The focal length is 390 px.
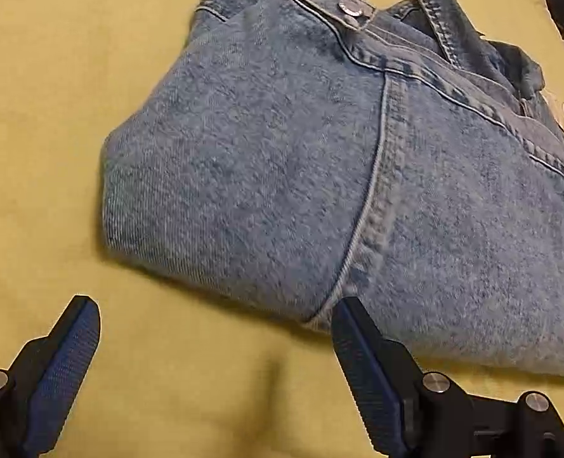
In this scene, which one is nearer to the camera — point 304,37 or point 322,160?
point 322,160

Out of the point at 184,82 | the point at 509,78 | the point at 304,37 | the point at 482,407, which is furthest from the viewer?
the point at 509,78

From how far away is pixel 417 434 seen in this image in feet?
0.230

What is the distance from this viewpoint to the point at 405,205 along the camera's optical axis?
0.179 metres

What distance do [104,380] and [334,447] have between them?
0.318ft

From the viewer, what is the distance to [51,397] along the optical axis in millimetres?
72

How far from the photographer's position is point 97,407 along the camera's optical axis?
0.390ft

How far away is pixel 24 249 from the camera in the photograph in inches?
5.02

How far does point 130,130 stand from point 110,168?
0.020 meters

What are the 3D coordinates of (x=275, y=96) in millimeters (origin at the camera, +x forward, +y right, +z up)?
(184, -2, 64)

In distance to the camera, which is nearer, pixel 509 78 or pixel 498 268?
pixel 498 268

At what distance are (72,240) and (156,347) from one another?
0.053 meters

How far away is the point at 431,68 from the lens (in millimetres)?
252

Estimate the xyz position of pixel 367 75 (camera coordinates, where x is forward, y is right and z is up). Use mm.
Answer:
(215, 53, 88)

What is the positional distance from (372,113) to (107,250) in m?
0.145

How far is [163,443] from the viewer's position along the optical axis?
12.4 cm

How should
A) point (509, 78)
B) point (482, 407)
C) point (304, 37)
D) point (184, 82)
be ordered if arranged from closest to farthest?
point (482, 407), point (184, 82), point (304, 37), point (509, 78)

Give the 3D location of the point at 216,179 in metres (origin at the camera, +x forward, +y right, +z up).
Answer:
(0.152, -0.026, 0.019)

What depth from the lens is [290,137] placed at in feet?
0.570

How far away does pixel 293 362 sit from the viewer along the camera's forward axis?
0.510ft

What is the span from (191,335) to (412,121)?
16.0 centimetres

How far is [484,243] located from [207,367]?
0.493 feet

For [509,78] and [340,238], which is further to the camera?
[509,78]
